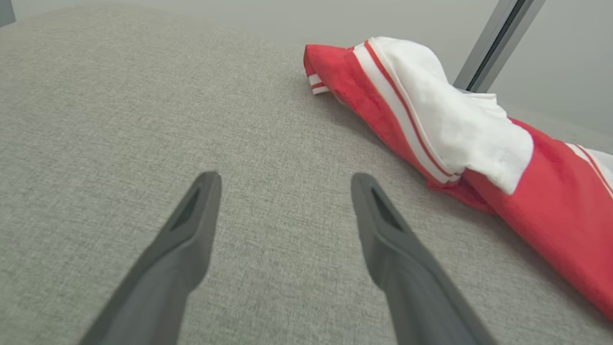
> Find which of the spot at x=508, y=260 and the spot at x=473, y=40 lies farther from the camera.
1) the spot at x=508, y=260 2) the spot at x=473, y=40
2) the spot at x=473, y=40
> Is the spot at x=295, y=215 more in the foreground than the spot at x=384, y=205?
1) Yes 2) No
2) No
> The spot at x=324, y=193 nearer to the lens than the spot at x=97, y=211?
1) No 2) Yes
1) No
> Find out if the spot at x=23, y=251 is farther than 100 millimetres from the camera
1) No 2) Yes
2) Yes
> How distant is the spot at x=324, y=193 from the spot at x=23, y=251?
1) 317 millimetres 2) 215 millimetres 3) 467 millimetres 4) 146 millimetres
4) 146 millimetres
